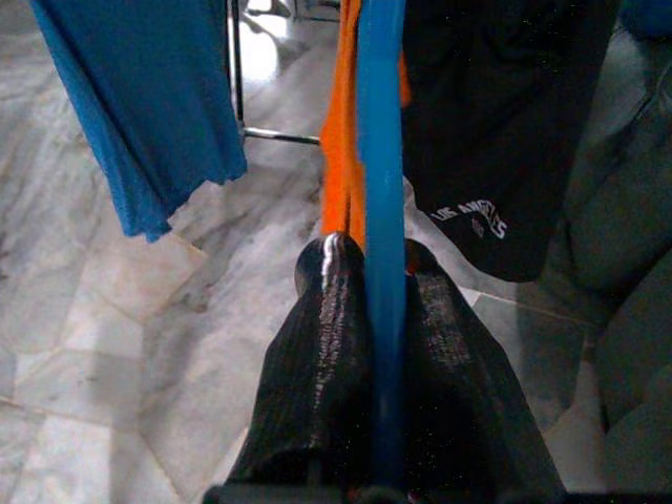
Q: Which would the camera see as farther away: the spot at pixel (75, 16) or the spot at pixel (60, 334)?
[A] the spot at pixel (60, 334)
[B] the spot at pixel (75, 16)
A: A
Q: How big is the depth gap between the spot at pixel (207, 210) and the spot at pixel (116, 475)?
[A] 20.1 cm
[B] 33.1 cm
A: B
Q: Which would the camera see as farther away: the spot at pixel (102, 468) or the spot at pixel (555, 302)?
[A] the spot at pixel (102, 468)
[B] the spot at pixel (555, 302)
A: B
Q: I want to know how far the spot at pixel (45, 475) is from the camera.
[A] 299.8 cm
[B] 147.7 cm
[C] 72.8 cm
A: C
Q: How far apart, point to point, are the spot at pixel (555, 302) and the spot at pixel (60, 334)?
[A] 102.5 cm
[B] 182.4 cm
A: A
